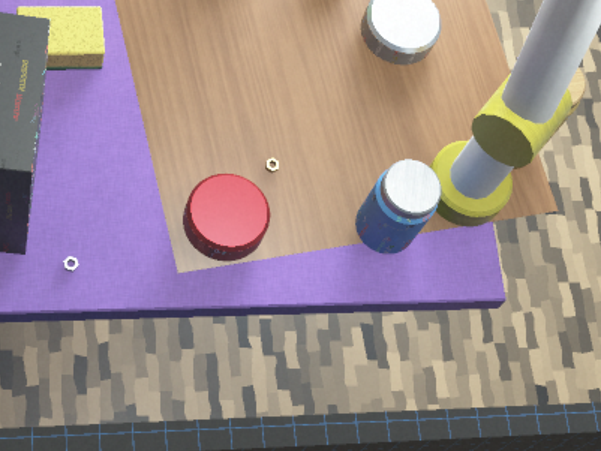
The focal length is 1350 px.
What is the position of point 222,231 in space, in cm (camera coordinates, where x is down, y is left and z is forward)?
(0.6, 7.7, 133.0)

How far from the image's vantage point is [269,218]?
4.428 ft

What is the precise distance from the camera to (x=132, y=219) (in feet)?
4.438

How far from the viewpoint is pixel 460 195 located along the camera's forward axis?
1404mm

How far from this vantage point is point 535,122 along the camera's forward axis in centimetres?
125.2

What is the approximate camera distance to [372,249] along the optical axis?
1.389 metres

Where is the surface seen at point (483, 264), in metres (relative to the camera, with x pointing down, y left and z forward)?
(0.041, -0.191, 1.418)

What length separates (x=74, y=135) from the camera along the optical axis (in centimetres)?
137.5

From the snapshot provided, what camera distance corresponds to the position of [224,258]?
1.345m

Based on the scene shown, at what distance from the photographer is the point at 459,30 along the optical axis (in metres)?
1.526

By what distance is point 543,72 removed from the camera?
118.4 centimetres

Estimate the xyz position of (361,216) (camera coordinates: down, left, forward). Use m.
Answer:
(-0.009, -0.062, 1.373)
